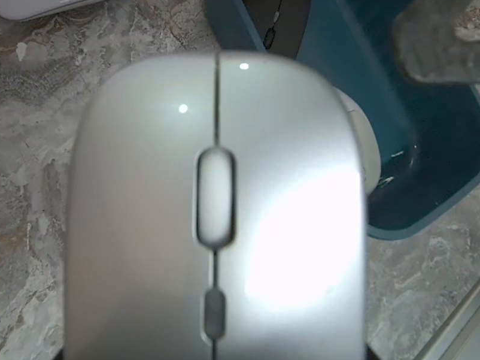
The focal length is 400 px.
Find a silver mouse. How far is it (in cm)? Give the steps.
Pixel: (215, 350)
Endpoints: (65, 264), (364, 264)
Size in the image = 364 - 65 = 299 px
Actual size ~ 5.0 cm
Distance = focal length * actual size / size in the image = 400 * 5.0 / 299 = 6.7 cm
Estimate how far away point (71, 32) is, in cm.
28.8
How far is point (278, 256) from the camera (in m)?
0.067
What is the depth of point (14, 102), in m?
0.263
